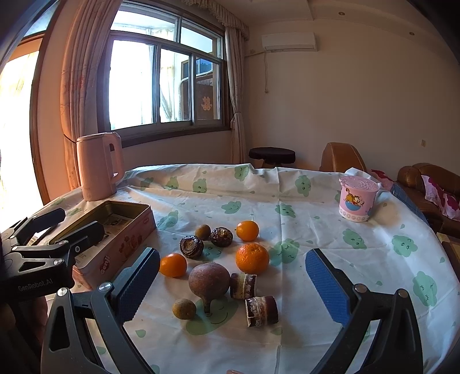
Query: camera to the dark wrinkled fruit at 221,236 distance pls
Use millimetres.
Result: 281
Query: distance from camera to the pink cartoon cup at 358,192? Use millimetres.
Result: 305
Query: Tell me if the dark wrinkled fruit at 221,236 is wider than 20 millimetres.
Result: Yes
